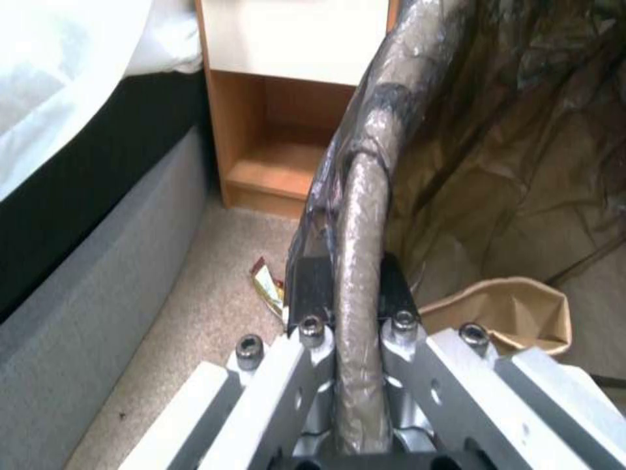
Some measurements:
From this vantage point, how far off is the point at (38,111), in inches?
12.3

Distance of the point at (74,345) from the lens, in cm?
44.3

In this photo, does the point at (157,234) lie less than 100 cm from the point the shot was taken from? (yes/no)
yes

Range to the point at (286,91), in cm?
96.3

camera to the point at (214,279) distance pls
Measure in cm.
69.9

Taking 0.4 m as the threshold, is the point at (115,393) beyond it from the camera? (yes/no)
yes

